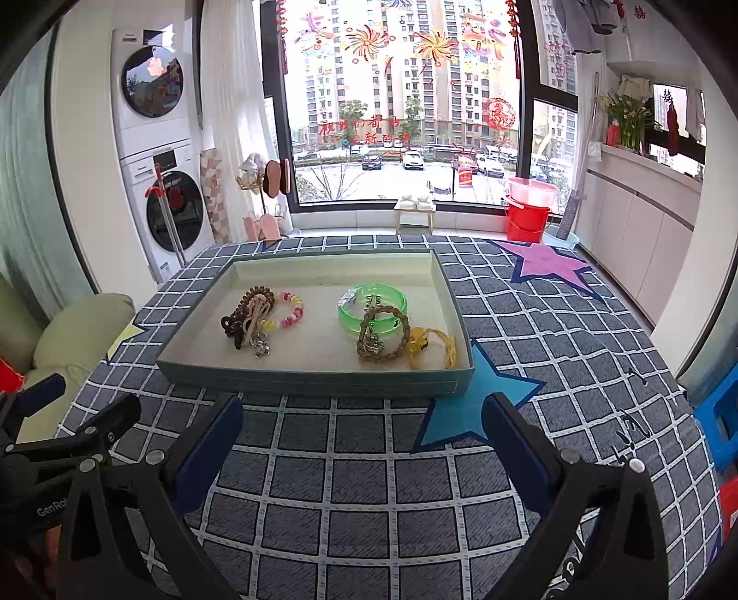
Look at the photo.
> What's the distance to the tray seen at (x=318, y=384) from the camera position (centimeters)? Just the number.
21.5
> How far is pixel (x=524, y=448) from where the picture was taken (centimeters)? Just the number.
6.2
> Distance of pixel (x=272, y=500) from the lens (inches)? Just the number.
6.2
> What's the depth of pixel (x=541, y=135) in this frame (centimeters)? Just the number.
144.5
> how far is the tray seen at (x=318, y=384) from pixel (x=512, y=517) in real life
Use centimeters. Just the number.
17.6
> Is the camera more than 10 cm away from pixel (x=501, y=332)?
yep
